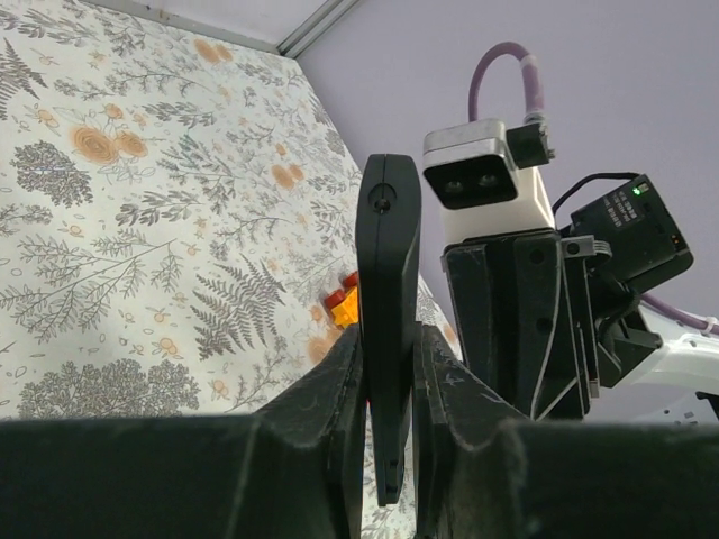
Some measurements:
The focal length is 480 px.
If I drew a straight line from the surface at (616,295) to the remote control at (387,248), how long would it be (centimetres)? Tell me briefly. About 26.4 cm.
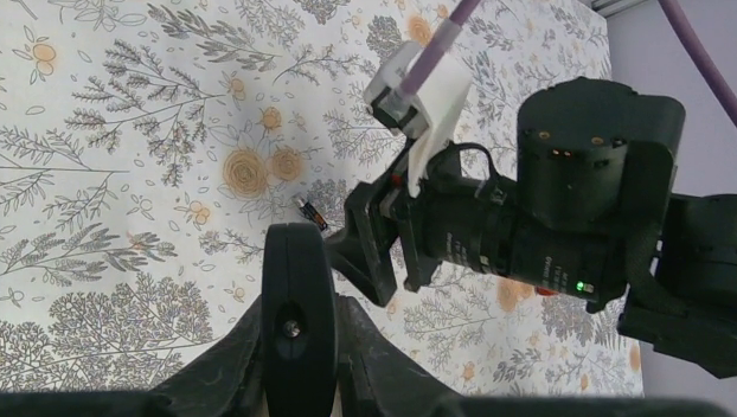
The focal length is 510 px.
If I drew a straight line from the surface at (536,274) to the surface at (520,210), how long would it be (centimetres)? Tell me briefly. About 3.8 cm.
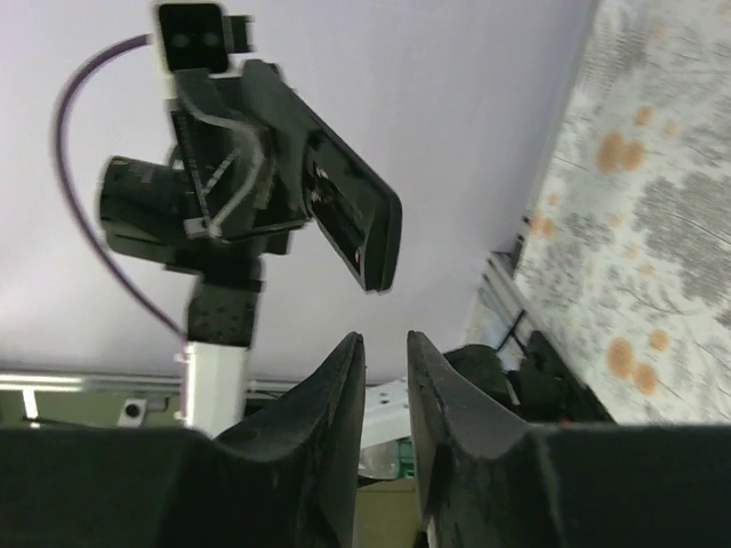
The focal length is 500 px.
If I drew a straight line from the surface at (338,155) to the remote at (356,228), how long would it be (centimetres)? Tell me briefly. About 2.8 cm.
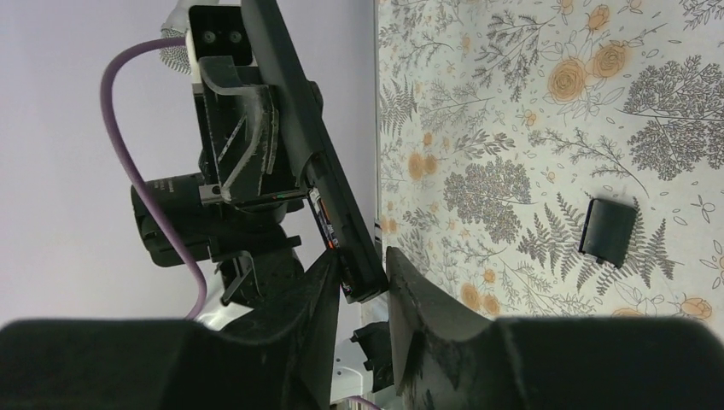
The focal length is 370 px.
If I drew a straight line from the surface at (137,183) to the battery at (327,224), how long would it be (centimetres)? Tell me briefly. About 20.6 cm.
